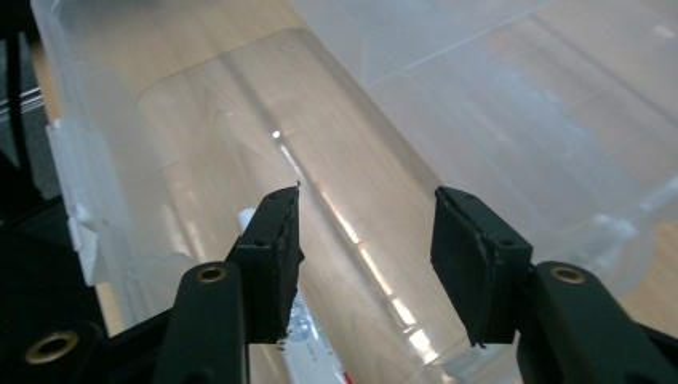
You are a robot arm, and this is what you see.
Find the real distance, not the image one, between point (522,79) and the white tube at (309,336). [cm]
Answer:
27.3 centimetres
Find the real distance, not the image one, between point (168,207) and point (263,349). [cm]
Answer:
12.0 centimetres
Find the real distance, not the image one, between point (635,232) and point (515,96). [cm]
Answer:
13.3 centimetres
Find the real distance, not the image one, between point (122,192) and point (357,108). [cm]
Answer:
19.1 centimetres
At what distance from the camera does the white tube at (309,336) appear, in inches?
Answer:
7.7 inches
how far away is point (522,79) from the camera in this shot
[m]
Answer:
0.301 metres
